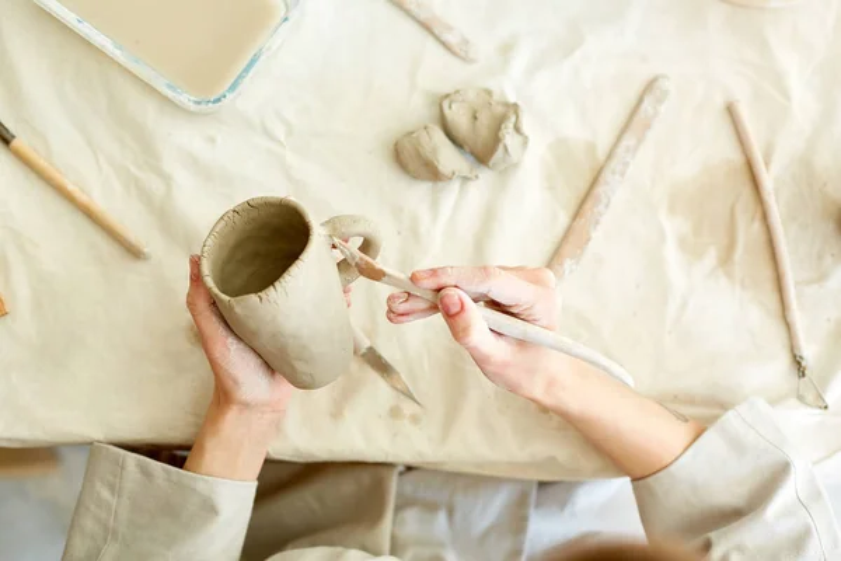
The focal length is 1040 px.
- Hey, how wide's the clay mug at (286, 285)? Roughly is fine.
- Looks like 0.09 m.
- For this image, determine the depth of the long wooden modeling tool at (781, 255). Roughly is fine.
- Around 0.72 m.
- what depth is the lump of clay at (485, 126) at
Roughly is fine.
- The camera is 0.72 m from the lump of clay at (485, 126).
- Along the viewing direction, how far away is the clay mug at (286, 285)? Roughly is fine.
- Its depth is about 0.53 m.
